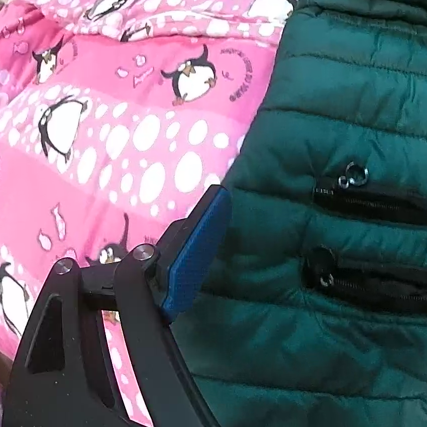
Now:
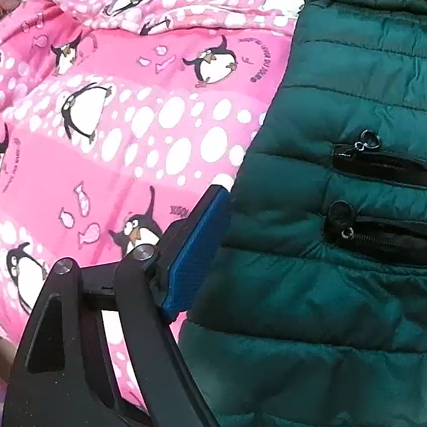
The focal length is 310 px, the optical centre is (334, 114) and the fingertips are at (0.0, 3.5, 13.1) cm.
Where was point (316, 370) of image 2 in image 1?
[292, 415]
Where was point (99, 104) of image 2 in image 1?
[75, 120]
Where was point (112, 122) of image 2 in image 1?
[87, 141]
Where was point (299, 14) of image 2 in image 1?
[286, 22]
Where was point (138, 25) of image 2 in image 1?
[118, 32]
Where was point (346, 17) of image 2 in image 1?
[336, 28]
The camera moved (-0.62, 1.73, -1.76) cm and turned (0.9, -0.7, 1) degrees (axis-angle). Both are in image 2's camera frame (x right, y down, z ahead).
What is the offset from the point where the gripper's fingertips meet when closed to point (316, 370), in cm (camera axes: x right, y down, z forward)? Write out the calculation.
In image 1: (292, 415)
Lens distortion: too large to triangulate
Depth ≈ 9.5 cm
Right of the camera ≈ -0.8 cm
Down from the camera ≈ 10.5 cm
From the fingertips = (right, down, depth) - fingertips = (-0.8, 10.5, 9.5) - (0.0, 3.5, 13.1) = (-0.8, 7.0, -3.6) cm
Between the fingers? no
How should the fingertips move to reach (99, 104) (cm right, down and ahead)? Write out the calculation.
In image 1: (75, 120)
Lens distortion: too large to triangulate
Depth ≈ 18.2 cm
Right of the camera ≈ -17.6 cm
Down from the camera ≈ -0.7 cm
From the fingertips = (right, down, depth) - fingertips = (-17.6, -0.7, 18.2) - (0.0, 3.5, 13.1) = (-17.6, -4.2, 5.1) cm
Between the fingers? no
